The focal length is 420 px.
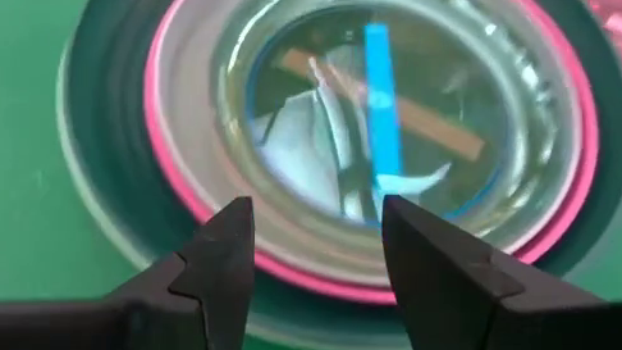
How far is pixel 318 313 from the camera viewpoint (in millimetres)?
137

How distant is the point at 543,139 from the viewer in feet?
0.602

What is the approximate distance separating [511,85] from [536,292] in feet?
0.515

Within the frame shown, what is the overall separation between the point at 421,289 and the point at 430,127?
0.400 feet

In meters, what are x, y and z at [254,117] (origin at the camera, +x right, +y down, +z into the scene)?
(-0.026, -0.026, 0.184)

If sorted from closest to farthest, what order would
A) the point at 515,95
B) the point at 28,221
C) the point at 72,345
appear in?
the point at 72,345 → the point at 28,221 → the point at 515,95

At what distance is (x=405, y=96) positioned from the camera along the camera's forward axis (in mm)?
201

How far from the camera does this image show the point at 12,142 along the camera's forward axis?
18.6 cm

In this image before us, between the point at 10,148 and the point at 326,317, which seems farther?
the point at 10,148

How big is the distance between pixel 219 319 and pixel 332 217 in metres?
0.096

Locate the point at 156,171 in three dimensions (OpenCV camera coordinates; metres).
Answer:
(-0.060, -0.001, 0.158)

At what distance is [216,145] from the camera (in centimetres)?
16.9

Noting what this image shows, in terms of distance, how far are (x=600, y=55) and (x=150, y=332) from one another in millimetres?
224

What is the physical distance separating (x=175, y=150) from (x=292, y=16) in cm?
9.3

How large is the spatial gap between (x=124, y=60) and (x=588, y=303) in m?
0.179

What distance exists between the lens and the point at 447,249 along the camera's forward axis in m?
0.079

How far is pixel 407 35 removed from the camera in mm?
211

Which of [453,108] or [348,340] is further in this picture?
[453,108]

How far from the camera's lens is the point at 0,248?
6.48 inches

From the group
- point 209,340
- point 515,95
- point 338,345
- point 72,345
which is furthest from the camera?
point 515,95

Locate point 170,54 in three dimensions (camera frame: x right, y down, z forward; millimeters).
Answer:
(-62, -53, 176)

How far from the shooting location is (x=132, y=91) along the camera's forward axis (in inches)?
6.75

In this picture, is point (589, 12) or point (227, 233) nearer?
point (227, 233)
